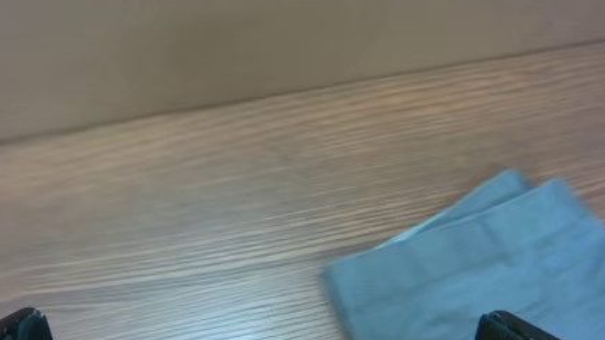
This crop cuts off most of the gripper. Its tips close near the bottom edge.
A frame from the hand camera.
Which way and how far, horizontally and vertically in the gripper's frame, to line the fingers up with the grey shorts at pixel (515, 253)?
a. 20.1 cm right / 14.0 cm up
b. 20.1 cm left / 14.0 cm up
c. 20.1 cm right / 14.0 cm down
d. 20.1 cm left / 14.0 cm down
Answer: c
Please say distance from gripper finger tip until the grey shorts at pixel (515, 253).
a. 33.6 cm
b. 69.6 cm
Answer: a
